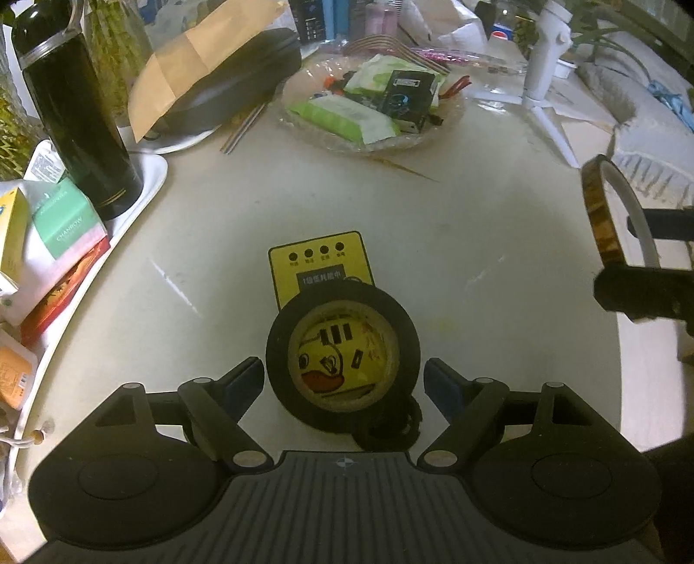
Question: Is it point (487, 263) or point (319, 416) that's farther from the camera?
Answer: Point (487, 263) is more distant.

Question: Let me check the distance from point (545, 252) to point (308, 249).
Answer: Best guess: 8.3 inches.

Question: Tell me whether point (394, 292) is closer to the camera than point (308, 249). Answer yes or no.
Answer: no

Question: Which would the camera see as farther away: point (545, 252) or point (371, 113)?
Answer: Point (371, 113) is farther.

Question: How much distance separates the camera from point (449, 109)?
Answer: Its depth is about 12.9 inches.

